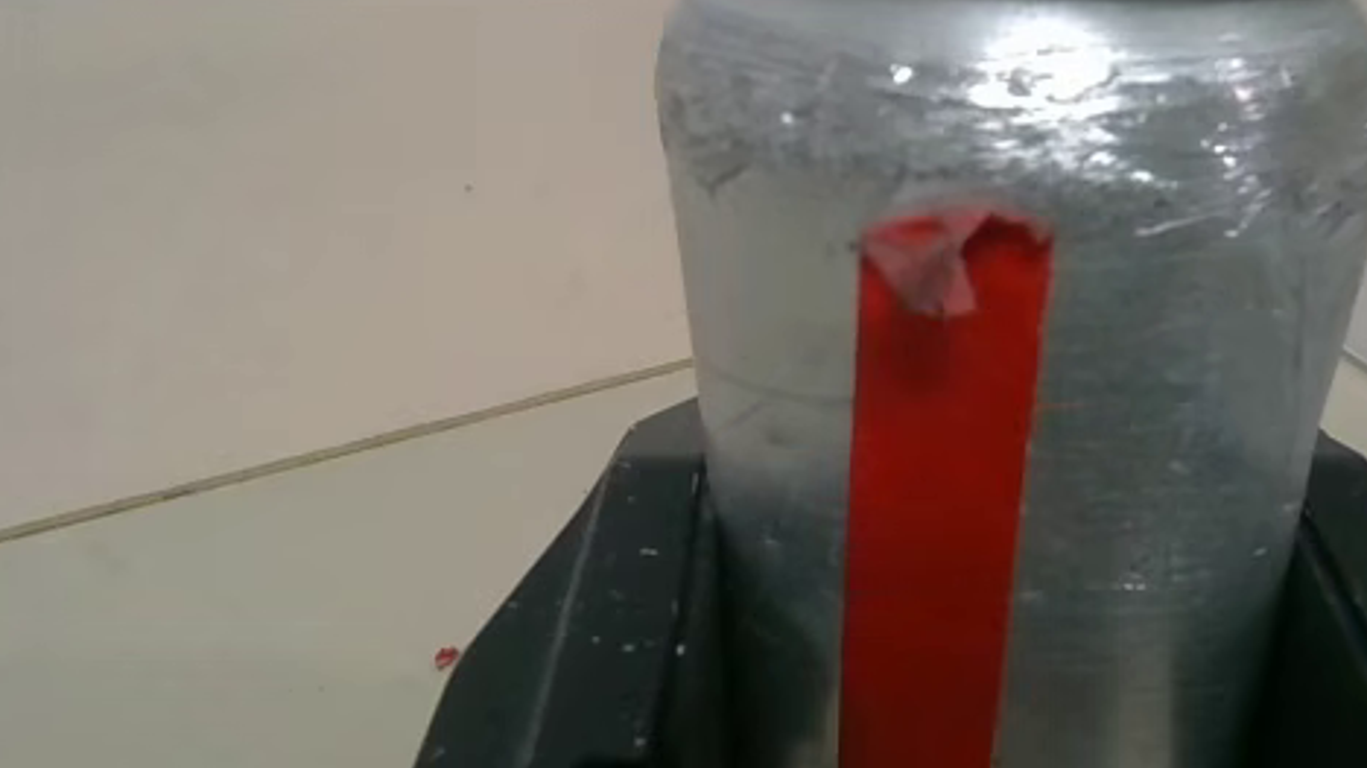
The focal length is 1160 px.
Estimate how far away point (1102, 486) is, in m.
0.062
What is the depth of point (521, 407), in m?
0.224
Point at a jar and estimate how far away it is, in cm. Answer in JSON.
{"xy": [1012, 386], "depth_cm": 6.0}
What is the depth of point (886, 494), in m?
0.062
